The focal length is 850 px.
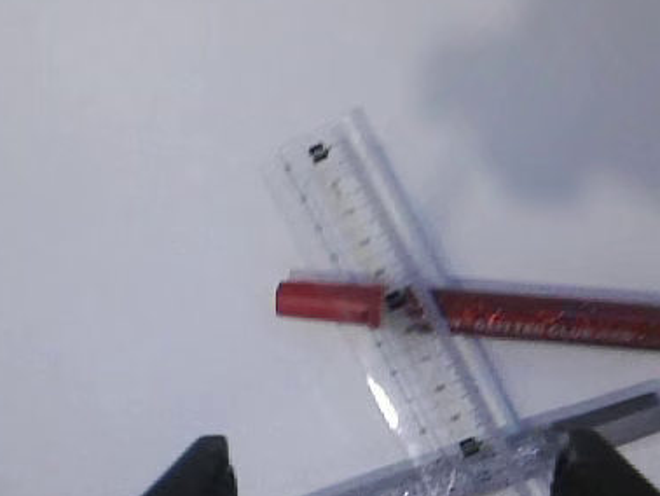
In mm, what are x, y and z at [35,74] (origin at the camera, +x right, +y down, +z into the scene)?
(-94, -56, 289)

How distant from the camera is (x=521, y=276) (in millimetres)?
258

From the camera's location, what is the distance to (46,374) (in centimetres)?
29.6

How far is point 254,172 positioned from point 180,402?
0.080 meters

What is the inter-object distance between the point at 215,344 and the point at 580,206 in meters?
0.124

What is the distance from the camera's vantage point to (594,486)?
95 mm

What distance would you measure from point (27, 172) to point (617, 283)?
0.193 m

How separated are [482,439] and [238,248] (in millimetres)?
98

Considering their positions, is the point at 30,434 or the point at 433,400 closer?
the point at 433,400

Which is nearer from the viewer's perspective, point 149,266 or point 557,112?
point 557,112

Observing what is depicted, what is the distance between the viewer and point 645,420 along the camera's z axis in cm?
24.2

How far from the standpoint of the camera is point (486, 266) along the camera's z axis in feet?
0.853

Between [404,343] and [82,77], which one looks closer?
[404,343]

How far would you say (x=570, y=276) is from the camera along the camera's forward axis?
10.02 inches

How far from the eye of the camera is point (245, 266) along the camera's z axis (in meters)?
0.277

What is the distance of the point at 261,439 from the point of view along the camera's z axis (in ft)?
0.920

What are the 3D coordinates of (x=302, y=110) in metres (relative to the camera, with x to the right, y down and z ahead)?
(-0.008, -0.043, 0.270)

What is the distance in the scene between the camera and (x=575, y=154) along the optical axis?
252 millimetres

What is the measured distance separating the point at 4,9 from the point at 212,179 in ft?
0.286

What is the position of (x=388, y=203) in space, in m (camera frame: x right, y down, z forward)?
(0.018, -0.014, 0.266)
